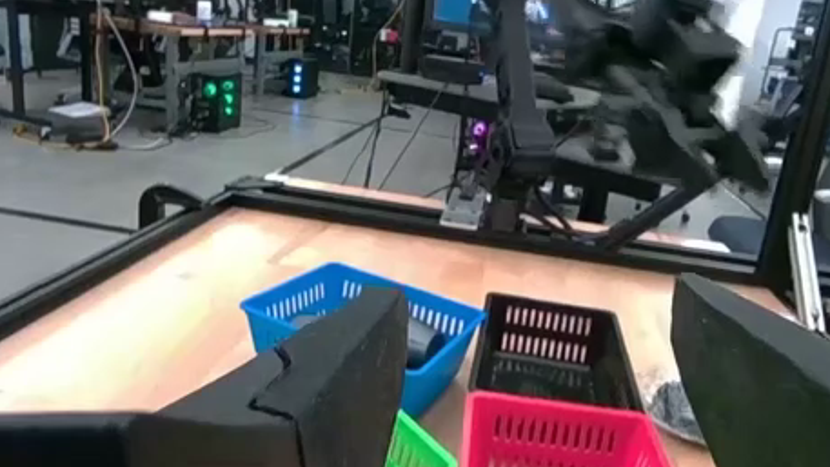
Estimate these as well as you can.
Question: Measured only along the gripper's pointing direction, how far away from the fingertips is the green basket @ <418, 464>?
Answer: 14.7 cm

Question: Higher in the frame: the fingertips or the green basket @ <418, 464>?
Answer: the fingertips

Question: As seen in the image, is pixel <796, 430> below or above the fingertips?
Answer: below

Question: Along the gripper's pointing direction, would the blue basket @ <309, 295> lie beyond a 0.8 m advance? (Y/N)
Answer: N

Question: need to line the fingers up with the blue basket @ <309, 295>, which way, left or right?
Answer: left

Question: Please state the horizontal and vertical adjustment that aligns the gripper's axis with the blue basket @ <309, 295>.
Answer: left: 15.7 cm and down: 19.6 cm

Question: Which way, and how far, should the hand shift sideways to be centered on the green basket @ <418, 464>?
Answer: left: 4.5 cm

